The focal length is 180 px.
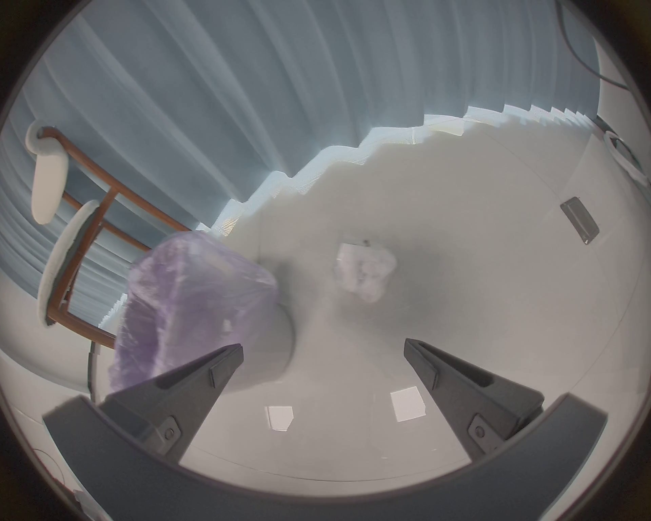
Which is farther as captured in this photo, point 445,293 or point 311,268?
point 311,268

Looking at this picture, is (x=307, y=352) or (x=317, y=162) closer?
(x=307, y=352)

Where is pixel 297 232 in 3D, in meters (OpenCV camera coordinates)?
(-0.070, -0.071, 0.442)

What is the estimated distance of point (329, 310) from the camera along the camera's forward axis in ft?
1.051

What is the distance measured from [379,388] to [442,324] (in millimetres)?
138

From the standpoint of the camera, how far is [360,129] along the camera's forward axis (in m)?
0.446

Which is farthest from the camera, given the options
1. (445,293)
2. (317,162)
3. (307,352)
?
(317,162)

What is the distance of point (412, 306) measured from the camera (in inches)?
10.45

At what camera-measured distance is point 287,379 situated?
286 mm

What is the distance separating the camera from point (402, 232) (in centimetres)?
33.0

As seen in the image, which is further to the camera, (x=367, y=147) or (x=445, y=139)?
(x=367, y=147)

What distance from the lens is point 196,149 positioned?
0.362 m

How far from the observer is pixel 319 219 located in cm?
43.5

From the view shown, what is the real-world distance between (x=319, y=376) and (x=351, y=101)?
634mm

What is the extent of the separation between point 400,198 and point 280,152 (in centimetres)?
34.7

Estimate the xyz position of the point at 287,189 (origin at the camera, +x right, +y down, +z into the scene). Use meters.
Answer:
(-0.124, -0.237, 0.552)

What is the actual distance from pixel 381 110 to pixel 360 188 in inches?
11.09

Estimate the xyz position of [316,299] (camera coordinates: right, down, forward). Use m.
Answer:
(-0.017, 0.076, 0.341)

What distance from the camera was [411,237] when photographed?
31.8 cm

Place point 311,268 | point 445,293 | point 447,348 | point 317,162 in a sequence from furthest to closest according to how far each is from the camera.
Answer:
point 317,162 → point 311,268 → point 445,293 → point 447,348

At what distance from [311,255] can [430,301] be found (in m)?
0.255

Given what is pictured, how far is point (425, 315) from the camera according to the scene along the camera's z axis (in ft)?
0.816

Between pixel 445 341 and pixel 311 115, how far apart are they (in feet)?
2.033
